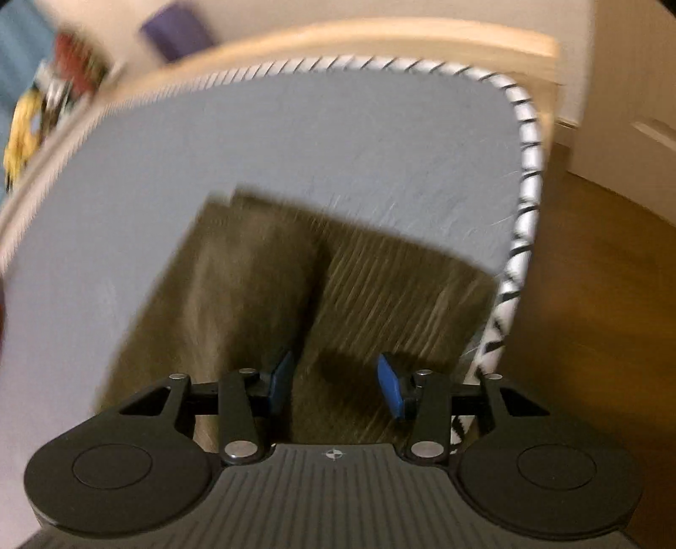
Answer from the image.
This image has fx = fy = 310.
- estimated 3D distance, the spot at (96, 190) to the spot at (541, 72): 81.2 cm
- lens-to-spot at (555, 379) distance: 44.5 cm
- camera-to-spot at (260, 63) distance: 43.7 cm
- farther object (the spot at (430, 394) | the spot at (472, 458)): the spot at (430, 394)
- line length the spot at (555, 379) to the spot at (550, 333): 8.9 cm
